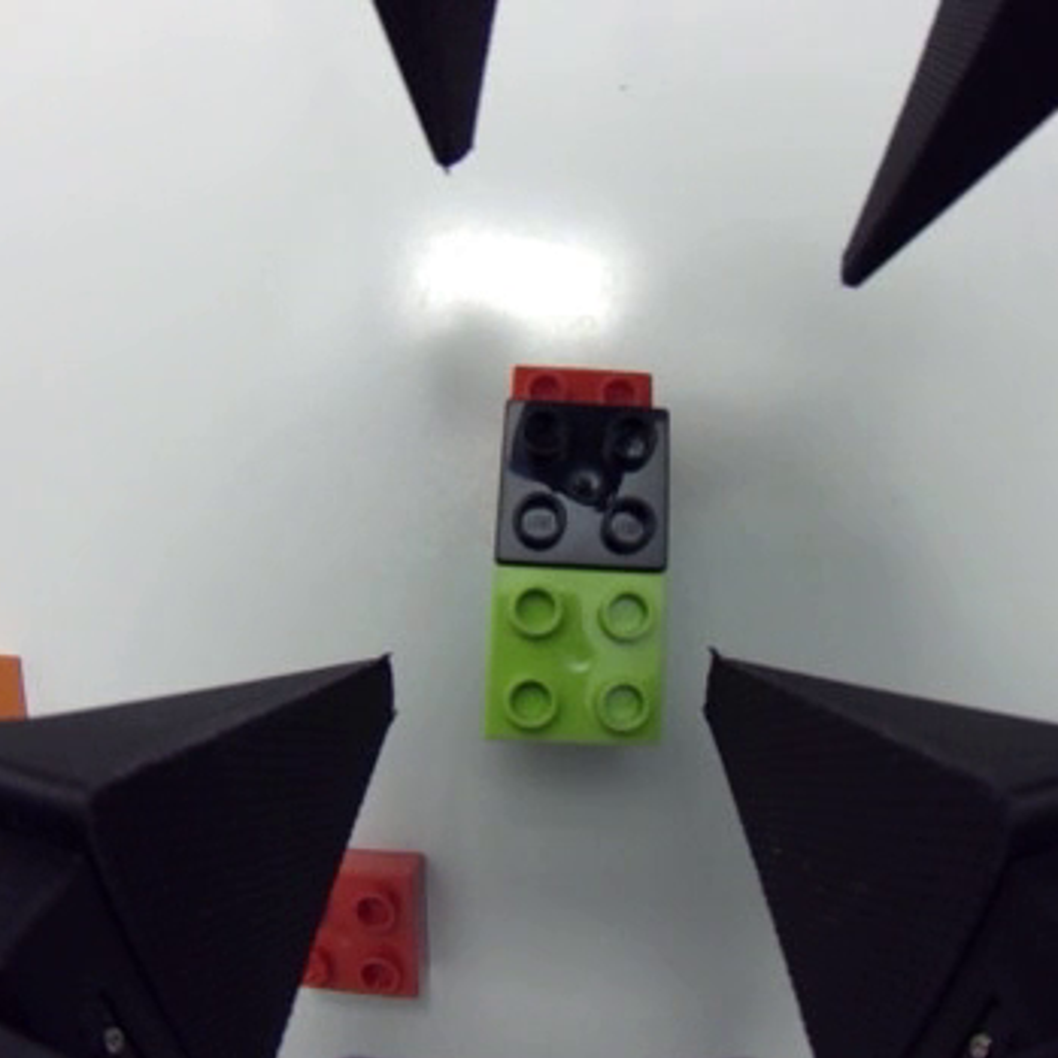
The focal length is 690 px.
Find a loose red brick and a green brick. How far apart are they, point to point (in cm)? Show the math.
Loose red brick: at (365, 923), depth ≈ 12.2 cm
Green brick: at (577, 656), depth ≈ 11.9 cm
Difference across the image ≈ 7.6 cm
Depth difference = 12.2 − 11.9 = 0.3 cm
Distance = √(difference across the image² + depth difference²) = √(7.6² + 0.3²) = 7.6 cm
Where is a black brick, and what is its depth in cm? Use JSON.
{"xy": [577, 483], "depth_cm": 12.6}
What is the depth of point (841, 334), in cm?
17.8
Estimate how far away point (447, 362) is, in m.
0.173
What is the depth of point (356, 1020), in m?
0.132
